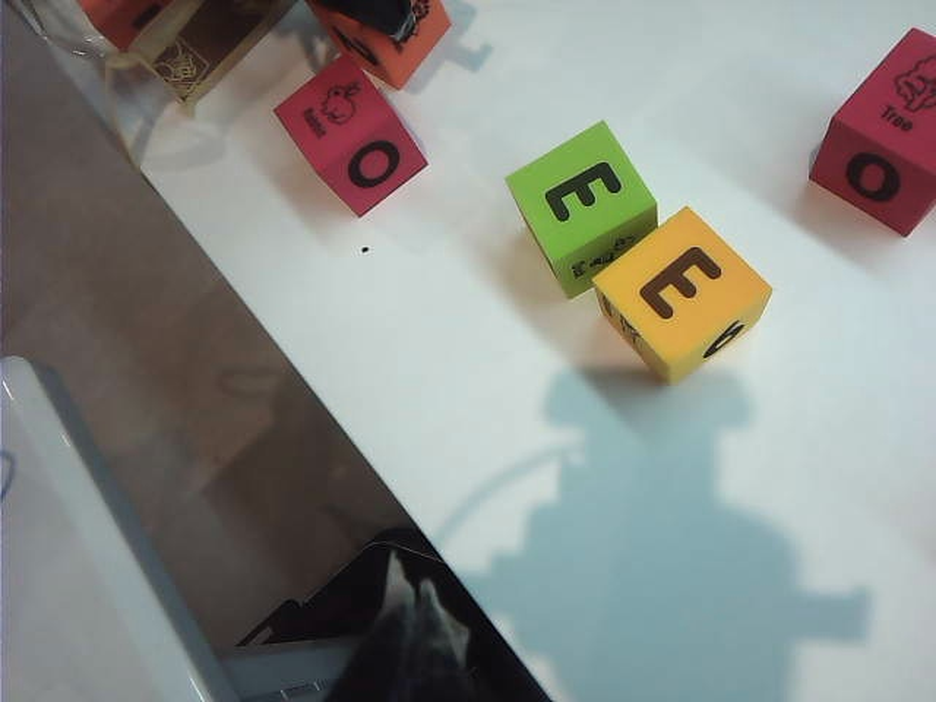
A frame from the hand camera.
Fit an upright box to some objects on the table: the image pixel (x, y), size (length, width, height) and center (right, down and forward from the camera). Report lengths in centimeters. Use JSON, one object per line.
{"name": "red letter block", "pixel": [338, 120], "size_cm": [5.3, 4.9, 5.1], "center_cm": [-6.0, -11.3, 36.4]}

